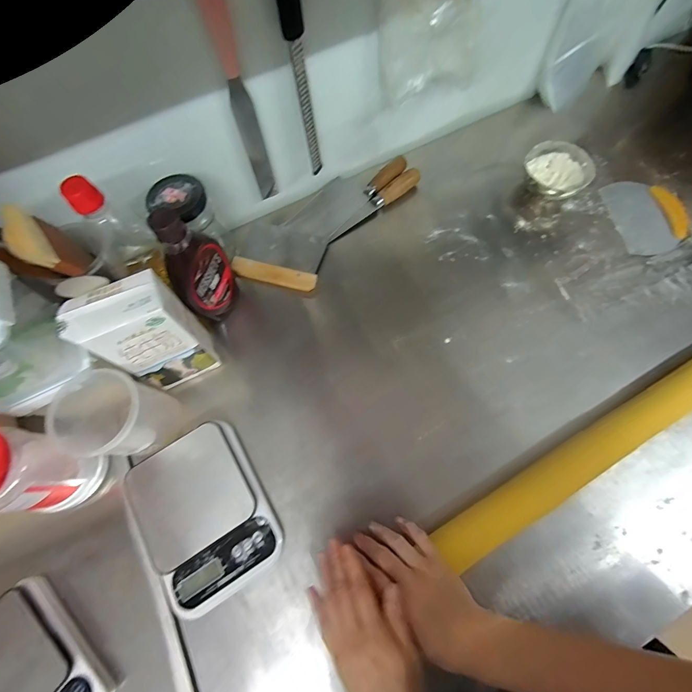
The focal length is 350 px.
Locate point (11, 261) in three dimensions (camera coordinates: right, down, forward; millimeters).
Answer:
(-368, -94, 377)

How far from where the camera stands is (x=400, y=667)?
1.125ft

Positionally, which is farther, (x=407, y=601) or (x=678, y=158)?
(x=678, y=158)

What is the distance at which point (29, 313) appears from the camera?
0.41m

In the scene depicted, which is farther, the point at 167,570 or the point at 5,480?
the point at 167,570

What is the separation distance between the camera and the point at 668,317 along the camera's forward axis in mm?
570

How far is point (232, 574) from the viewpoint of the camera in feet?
1.46

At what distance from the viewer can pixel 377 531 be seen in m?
0.44

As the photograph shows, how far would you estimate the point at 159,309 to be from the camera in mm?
378

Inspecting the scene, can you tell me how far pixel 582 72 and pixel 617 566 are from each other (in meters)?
0.97

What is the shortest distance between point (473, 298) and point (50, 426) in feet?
1.97

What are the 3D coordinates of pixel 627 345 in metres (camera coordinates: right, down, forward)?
(0.426, -0.003, 0.544)

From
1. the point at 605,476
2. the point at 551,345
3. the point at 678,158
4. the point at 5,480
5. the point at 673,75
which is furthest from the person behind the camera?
the point at 673,75

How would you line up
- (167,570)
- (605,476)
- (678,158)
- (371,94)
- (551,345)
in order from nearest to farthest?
(167,570), (605,476), (551,345), (371,94), (678,158)

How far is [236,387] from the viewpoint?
0.59 m

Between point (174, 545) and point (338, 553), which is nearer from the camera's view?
point (338, 553)

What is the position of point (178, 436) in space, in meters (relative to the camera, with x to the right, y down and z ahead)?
(-0.245, 0.130, 0.518)

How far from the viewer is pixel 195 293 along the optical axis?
0.49 metres

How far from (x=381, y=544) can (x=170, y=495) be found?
309 millimetres

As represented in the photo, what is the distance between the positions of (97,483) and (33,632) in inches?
6.15

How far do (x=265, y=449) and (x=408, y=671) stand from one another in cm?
28.4

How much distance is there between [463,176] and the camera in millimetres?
758

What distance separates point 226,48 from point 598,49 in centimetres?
84.0
